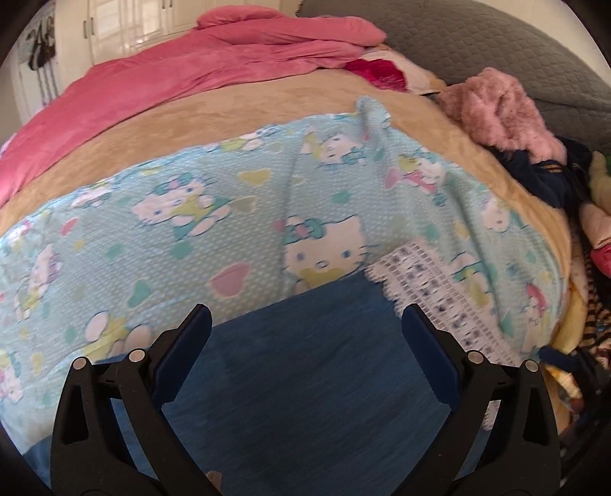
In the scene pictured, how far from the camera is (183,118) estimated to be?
377mm

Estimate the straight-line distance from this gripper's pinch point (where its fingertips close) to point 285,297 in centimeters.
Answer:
5.1

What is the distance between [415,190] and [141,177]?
0.365 m

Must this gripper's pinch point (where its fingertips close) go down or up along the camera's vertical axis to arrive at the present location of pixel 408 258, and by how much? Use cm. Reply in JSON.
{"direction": "up", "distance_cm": 2.2}

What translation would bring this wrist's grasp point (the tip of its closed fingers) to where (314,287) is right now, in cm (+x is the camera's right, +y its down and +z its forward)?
(0.8, 0.0, 5.7)

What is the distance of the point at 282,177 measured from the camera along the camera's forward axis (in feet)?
0.879

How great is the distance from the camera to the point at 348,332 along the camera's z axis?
0.502 ft

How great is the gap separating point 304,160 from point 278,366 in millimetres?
236

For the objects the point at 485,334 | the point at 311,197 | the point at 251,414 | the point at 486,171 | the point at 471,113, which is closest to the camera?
the point at 251,414

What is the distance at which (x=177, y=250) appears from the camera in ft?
0.645

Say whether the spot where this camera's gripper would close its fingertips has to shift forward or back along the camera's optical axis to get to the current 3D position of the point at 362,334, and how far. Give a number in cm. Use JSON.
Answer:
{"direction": "forward", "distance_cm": 2.2}

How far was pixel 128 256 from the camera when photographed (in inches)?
7.25

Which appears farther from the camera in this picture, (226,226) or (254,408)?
(226,226)

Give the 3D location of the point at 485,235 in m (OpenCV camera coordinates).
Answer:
(0.220, -0.010, 0.226)

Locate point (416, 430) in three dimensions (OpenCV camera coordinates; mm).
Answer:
(77, 129, 110)

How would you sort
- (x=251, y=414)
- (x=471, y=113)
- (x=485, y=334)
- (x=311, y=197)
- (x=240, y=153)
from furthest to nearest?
(x=471, y=113) → (x=240, y=153) → (x=311, y=197) → (x=485, y=334) → (x=251, y=414)

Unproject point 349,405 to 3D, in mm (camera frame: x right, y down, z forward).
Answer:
(28, 103, 122)

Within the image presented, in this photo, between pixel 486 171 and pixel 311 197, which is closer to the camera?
pixel 311 197

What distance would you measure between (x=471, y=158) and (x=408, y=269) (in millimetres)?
387

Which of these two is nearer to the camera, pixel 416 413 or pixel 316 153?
pixel 416 413

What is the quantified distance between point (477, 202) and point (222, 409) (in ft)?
1.190

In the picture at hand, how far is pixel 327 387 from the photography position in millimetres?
129

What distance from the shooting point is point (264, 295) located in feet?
0.592

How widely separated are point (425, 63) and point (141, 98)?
44.26 inches

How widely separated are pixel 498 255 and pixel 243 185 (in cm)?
32.4

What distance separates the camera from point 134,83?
37.5cm

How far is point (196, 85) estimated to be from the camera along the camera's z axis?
482 millimetres
